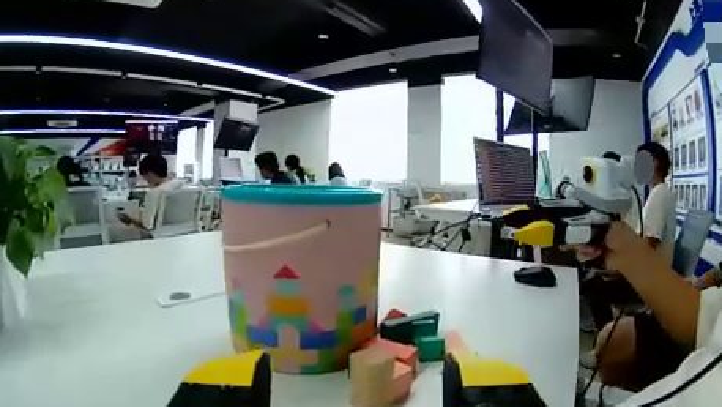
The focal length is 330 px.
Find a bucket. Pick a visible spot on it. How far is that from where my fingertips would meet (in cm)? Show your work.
Where the fingertips would meet: pixel (342, 339), depth: about 12.4 cm
Bucket: pixel (300, 242), depth: about 31.9 cm
Forward = object depth - fingertip depth = 31.9 - 12.4 = 19.5 cm
Right of the fingertips: about -4.4 cm
Down from the fingertips: about -2.1 cm
Distance = sqrt(forward^2 + right^2 + down^2) = sqrt(19.5^2 + (-4.4)^2 + (-2.1)^2) = 20.1 cm
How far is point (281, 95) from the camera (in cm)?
605.8
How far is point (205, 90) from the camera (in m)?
5.674
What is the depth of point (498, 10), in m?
0.816
